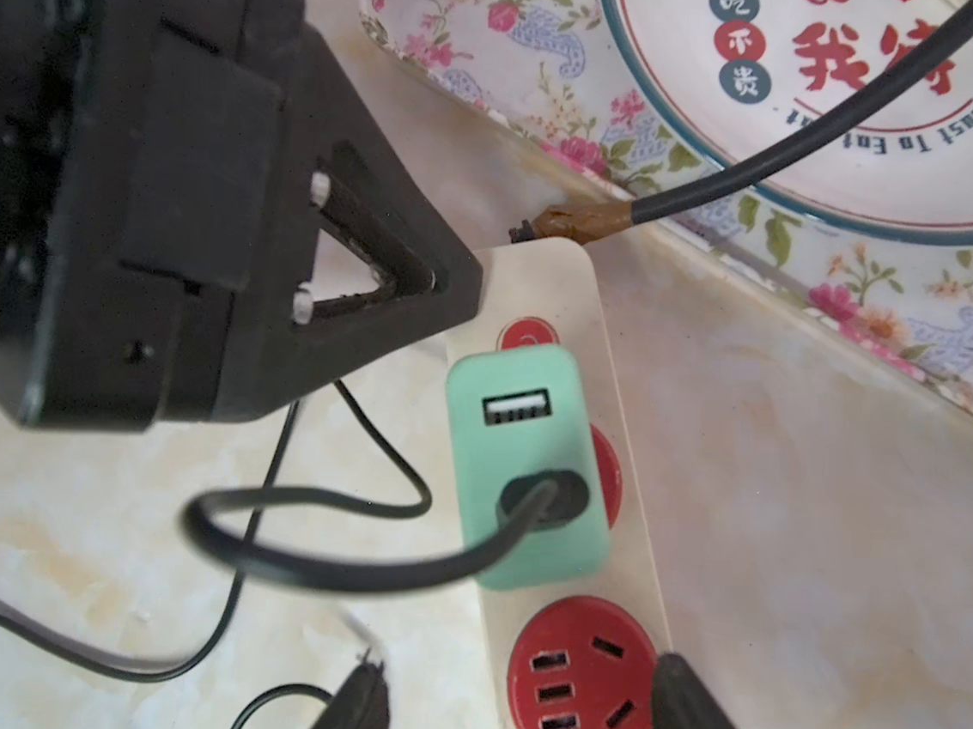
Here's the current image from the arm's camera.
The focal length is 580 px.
> If detections are sorted by top-left-origin y in ascending order, which comes first, the green charger at (523, 469) or the power strip at (564, 281)?
the power strip
> Comparing closeness to the camera, which of these claims is a mistake: the green charger at (523, 469) is nearer or the power strip at (564, 281) is nearer?
the power strip is nearer
